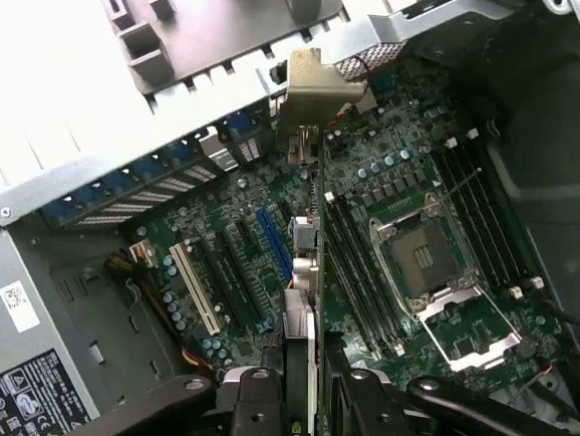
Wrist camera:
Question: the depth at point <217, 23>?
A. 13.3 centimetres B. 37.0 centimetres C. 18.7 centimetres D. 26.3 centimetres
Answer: B.

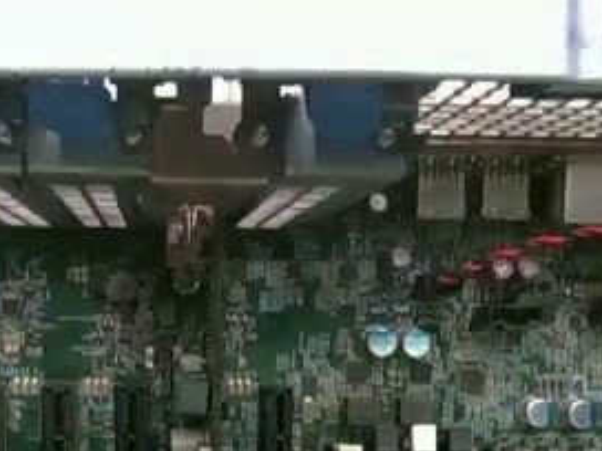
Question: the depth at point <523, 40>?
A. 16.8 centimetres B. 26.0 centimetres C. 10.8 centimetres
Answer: C.

